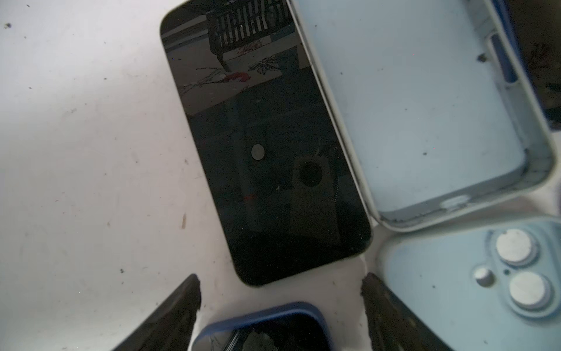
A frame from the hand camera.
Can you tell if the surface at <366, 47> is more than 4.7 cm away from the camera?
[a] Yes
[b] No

a

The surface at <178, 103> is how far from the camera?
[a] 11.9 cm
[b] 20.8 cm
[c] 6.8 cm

a

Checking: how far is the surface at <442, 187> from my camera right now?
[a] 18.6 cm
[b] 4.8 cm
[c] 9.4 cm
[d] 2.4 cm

c

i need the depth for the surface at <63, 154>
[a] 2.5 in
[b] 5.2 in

b

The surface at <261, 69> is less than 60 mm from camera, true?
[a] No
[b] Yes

a

